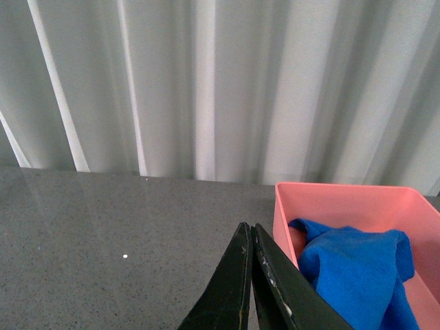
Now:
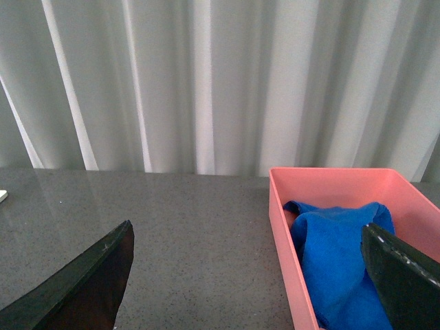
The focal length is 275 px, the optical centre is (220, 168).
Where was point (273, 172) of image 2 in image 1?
[280, 187]
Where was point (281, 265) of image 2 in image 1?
hidden
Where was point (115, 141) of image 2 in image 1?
[108, 142]
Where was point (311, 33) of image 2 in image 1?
[330, 30]
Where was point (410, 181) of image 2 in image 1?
[426, 195]
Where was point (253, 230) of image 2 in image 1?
hidden
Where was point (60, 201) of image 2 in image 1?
[46, 207]
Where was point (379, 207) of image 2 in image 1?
[399, 235]
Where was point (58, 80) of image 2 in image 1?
[44, 74]
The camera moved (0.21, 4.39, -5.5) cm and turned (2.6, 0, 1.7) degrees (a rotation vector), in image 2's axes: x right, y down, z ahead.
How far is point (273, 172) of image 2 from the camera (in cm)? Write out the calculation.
In image 1: (280, 187)
Lens distortion: small
With the camera's turn undone = (280, 187) rotated by (-2.6, 0, -1.7) degrees = (281, 198)
Disparity in y = 198 - 172 = 26 px
Pixels from centre = 198 - 168 = 30 px
Depth = (focal length * move down - pixels from centre * move ahead) / disparity = (275 * 4.39 - 30 * (-5.5)) / 26 = (1207.25 - (-165)) / 26 = 1372.25 / 26 = 52.8 cm
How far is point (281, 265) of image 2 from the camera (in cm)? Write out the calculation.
In image 1: hidden, so can't triangulate
Depth by eye ≈ 42.7 cm
